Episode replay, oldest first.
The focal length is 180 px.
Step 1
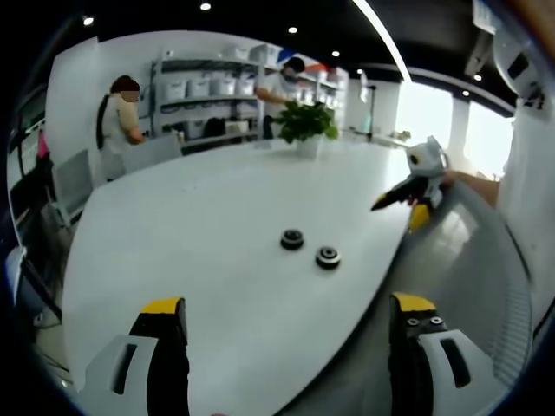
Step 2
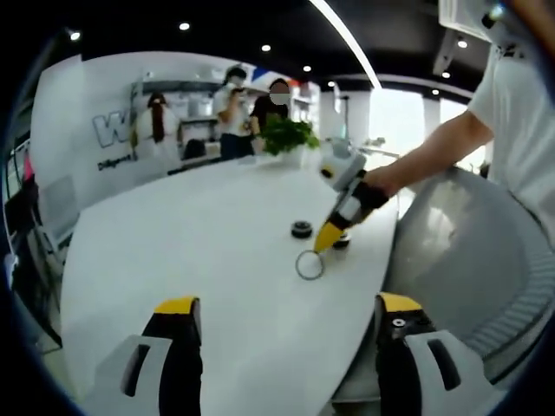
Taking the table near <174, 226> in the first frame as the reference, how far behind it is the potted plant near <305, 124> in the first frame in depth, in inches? 18.7
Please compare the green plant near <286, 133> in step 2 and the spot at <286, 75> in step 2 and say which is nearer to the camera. green plant near <286, 133> in step 2
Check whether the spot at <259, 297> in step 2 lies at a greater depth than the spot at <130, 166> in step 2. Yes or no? No.
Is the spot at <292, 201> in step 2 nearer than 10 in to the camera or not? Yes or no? No.
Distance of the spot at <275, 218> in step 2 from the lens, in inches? 17.5
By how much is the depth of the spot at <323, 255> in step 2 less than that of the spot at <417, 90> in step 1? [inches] 111.9
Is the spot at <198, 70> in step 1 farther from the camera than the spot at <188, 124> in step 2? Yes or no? No.
